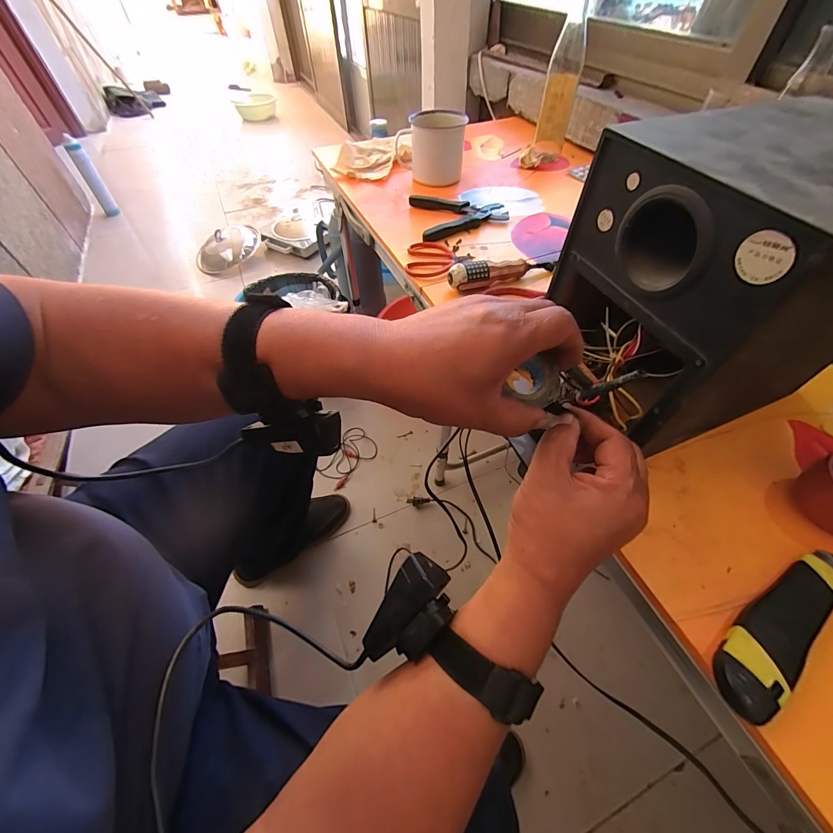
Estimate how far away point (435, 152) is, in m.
0.672
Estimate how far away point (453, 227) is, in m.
0.621
